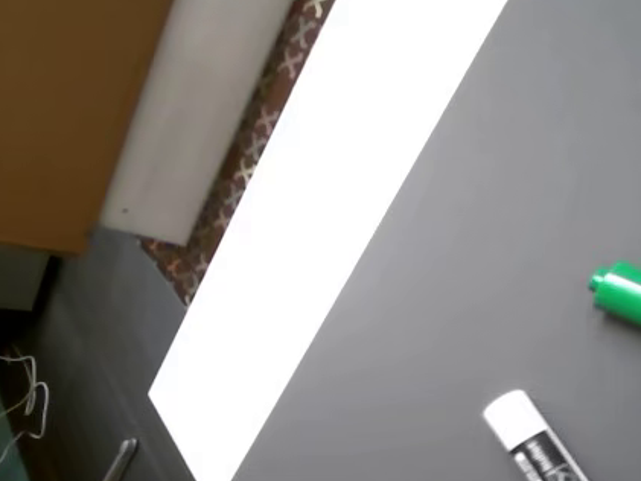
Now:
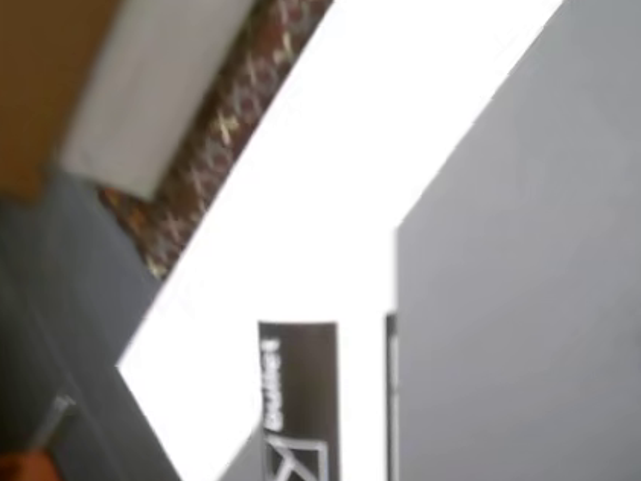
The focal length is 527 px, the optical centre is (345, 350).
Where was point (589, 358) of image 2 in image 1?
[545, 338]
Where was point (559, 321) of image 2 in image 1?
[516, 306]
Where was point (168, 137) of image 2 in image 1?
[197, 185]
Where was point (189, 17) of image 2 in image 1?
[208, 76]
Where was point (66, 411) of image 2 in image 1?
[130, 452]
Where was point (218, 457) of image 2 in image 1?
[232, 467]
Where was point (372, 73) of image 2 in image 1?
[347, 102]
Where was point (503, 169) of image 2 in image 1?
[459, 172]
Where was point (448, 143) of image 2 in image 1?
[412, 155]
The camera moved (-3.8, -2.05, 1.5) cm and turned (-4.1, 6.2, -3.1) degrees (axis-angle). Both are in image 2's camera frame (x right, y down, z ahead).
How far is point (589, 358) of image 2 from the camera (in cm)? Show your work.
Match in image 1: (545, 338)
Lens distortion: small
Corrected for the turn = (545, 338) rotated by (4.1, -6.2, 3.1) degrees = (484, 310)
Shift in x = 484 - 589 = -105 px
Pixels from centre = 484 - 345 = 139 px
Depth = (focal length * move right - pixels from centre * move ahead) / shift = (527 * (-3.8) - 139 * 1.5) / (-105) = (-2002.6 - 208.5) / (-105) = -2211.1 / (-105) = 21.1 cm
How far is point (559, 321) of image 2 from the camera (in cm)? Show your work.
Match in image 1: (516, 306)
Lens distortion: small
Corrected for the turn = (516, 306) rotated by (4.1, -6.2, 3.1) degrees = (459, 277)
Shift in x = 459 - 559 = -100 px
Pixels from centre = 459 - 345 = 114 px
Depth = (focal length * move right - pixels from centre * move ahead) / shift = (527 * (-3.8) - 114 * 1.5) / (-100) = (-2002.6 - 171) / (-100) = -2173.6 / (-100) = 21.7 cm
